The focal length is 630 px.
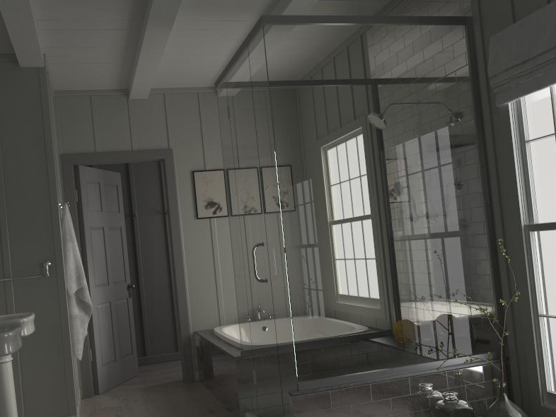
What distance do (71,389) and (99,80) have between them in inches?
104

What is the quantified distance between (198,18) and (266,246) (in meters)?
1.79

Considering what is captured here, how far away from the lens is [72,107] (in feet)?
18.6

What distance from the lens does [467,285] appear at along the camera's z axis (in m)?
3.43

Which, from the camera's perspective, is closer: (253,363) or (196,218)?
(253,363)

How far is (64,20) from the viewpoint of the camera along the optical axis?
4076mm

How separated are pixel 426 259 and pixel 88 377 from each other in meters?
3.50

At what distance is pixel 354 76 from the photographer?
10.9ft

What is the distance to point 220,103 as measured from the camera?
14.0 ft

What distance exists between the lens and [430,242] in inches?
133

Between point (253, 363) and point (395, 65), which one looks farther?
point (253, 363)

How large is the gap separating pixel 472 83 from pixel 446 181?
1.87 feet

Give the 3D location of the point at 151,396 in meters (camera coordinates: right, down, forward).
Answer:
(-1.09, 1.62, 5.30)

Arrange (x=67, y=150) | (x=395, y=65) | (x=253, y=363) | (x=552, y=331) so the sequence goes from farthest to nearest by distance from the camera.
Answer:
(x=67, y=150) > (x=253, y=363) > (x=395, y=65) > (x=552, y=331)

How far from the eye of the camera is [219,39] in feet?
15.6

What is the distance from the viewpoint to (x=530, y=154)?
127 inches

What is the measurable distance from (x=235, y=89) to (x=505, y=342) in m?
2.13

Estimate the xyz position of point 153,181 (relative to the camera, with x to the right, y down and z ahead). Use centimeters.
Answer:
(-143, -30, 714)

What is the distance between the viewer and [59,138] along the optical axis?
5.61 m

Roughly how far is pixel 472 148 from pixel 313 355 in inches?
57.1

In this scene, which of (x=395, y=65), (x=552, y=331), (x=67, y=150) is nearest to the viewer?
(x=552, y=331)

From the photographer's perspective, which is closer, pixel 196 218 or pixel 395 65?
pixel 395 65

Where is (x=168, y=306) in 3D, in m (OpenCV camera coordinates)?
(-1.25, 1.12, 7.07)
